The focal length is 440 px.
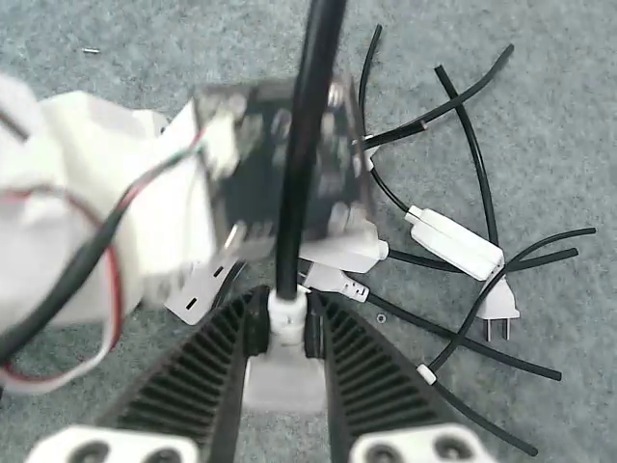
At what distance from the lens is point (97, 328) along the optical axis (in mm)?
243

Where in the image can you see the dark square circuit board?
(281, 164)

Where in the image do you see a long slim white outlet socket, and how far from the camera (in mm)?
[453,242], 252 mm

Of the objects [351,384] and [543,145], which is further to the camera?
[543,145]

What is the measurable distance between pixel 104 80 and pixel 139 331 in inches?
5.90

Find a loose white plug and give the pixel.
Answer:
[500, 313]

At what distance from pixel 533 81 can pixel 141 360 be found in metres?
0.313

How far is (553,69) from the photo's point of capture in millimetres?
313

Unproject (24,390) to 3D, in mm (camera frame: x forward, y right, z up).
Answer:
(229, -147, -85)

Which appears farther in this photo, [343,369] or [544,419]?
[544,419]

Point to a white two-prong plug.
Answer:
(281, 379)

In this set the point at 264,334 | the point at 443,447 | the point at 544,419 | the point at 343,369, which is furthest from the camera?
the point at 544,419

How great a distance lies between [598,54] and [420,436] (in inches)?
13.98

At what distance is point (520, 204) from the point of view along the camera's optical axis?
0.294m

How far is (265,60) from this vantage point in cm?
28.8

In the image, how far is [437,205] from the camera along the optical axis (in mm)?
288

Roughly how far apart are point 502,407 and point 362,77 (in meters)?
0.229

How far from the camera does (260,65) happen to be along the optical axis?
287mm

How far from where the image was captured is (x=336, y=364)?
9.9 cm

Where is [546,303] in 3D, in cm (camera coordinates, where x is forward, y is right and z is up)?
(28.9, 15.9, -5.0)

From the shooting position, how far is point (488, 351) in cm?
27.5
